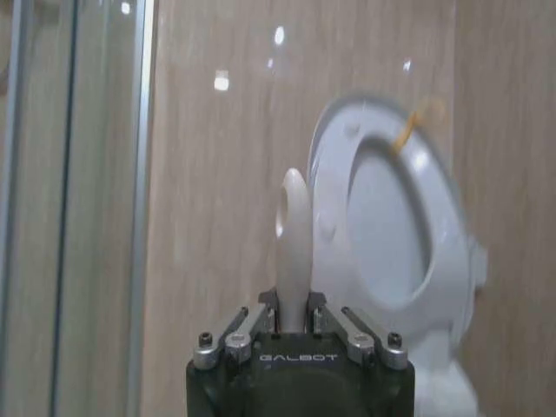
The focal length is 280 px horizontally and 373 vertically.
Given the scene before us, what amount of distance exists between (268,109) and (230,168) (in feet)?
0.637

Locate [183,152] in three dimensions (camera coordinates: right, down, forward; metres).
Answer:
(-0.289, -0.138, 0.858)

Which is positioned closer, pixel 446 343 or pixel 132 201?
pixel 446 343

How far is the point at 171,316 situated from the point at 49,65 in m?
0.587

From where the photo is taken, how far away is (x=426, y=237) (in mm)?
642

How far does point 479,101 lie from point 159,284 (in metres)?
1.119

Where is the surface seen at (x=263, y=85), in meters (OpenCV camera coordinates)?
(-0.050, -0.312, 0.921)

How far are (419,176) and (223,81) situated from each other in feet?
2.013

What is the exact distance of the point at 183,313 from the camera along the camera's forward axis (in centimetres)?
80.5

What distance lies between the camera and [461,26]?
1.036 meters

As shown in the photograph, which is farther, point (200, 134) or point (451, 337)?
point (200, 134)

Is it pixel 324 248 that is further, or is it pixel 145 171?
pixel 145 171

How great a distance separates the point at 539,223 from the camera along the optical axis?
744 mm

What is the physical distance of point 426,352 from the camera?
0.575m

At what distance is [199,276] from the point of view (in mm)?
825

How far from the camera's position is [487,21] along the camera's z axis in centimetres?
93.4

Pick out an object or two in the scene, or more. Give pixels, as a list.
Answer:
- white handle [294,244]

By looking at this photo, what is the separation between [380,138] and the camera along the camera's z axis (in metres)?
0.693
